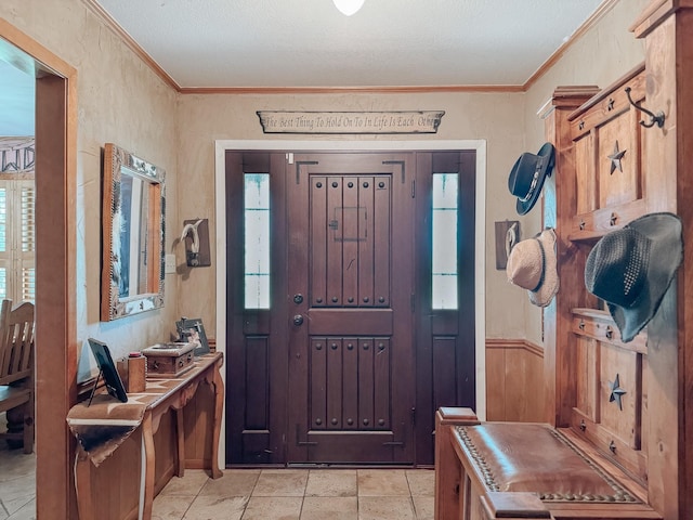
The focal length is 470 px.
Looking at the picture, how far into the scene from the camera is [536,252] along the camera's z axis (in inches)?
65.9

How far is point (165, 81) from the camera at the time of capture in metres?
2.95

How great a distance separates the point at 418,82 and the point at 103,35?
5.92 feet

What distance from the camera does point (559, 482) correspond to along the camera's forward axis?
4.26 feet

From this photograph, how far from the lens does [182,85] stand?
3102 millimetres

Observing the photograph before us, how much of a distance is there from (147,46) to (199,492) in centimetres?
255

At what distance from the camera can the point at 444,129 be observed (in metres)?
3.14

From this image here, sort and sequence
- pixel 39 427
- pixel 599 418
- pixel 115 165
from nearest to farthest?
pixel 599 418
pixel 39 427
pixel 115 165

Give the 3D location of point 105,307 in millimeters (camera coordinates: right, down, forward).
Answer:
(-1104, 216, 2172)

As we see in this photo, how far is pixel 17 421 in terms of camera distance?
3381mm

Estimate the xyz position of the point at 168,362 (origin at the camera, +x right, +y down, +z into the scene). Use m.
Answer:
(-0.91, 0.52, 2.42)

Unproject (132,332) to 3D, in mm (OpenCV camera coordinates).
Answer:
(-1128, 380, 2500)

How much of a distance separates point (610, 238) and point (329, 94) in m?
2.38

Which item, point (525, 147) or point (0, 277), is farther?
point (0, 277)

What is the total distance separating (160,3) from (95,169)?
0.80m

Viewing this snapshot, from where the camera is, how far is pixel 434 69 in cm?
284

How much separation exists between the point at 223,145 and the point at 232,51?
69 cm

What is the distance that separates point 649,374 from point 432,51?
2.03 metres

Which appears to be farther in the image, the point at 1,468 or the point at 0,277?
the point at 0,277

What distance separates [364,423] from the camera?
315cm

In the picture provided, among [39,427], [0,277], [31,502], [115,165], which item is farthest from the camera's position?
[0,277]

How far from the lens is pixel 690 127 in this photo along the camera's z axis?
3.53 ft

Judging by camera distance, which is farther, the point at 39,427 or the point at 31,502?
the point at 31,502
